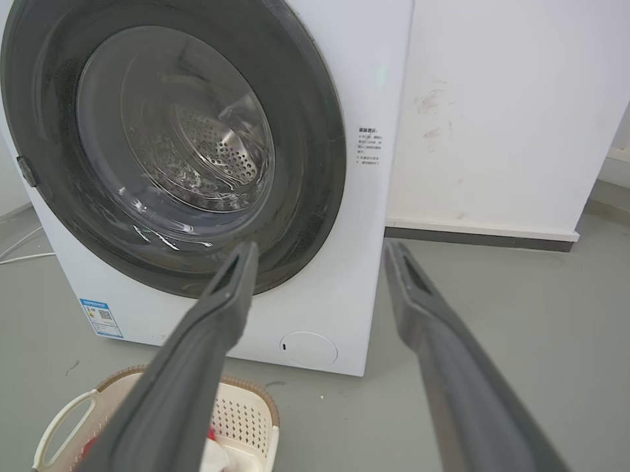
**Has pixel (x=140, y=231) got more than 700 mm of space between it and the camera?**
Nope.

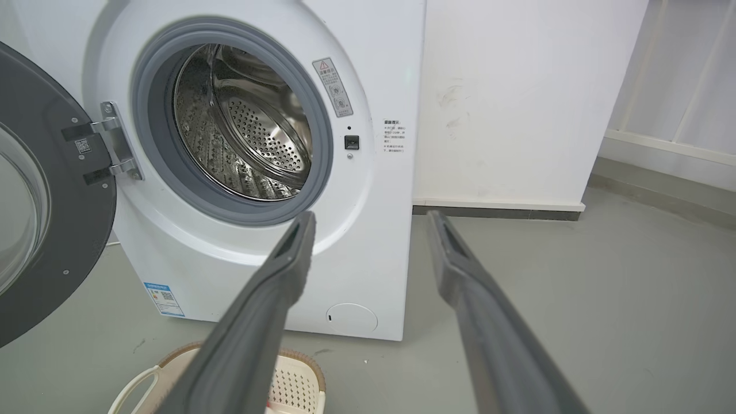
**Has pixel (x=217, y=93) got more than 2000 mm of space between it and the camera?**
Nope.

